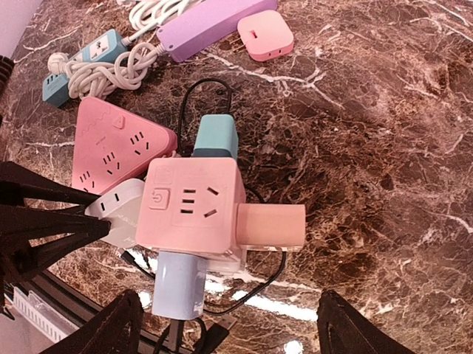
**Question:** If the image is covered over from the bottom upward, is the pink triangular power strip @ (x=117, y=143) hidden before the pink square adapter @ (x=267, y=36)?
**Answer:** Yes

**Question:** Cropping in from just one edge, from which edge, bottom or top, would the pink triangular power strip @ (x=117, y=143) survive longer than the pink square adapter @ (x=267, y=36)?
**Answer:** Top

**Question:** Someone meant to say 'the right one' of the pink triangular power strip @ (x=117, y=143) and the pink square adapter @ (x=267, y=36), as the camera sees them, but said 'the left one' by mistake. Which did they intend, the pink triangular power strip @ (x=117, y=143) or the pink square adapter @ (x=267, y=36)?
**Answer:** The pink square adapter

**Question:** Suppose the pink square adapter @ (x=267, y=36) is to be moved into the pink triangular power strip @ (x=117, y=143)'s column of the photo. Is the needed shift toward the right?
**Answer:** No

